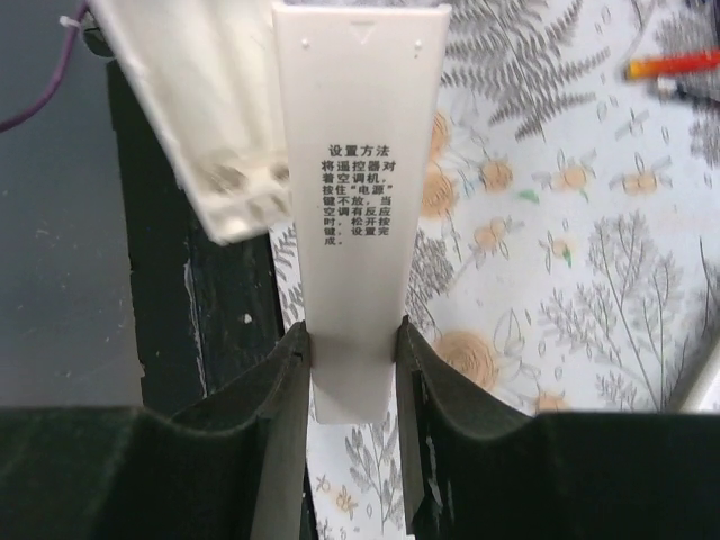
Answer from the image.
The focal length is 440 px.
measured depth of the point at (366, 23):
3 inches
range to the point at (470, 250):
10 inches
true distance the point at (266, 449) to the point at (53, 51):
19 inches
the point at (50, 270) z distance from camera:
15 inches
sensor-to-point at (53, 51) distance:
16 inches
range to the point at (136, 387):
13 inches
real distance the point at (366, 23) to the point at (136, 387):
13 inches
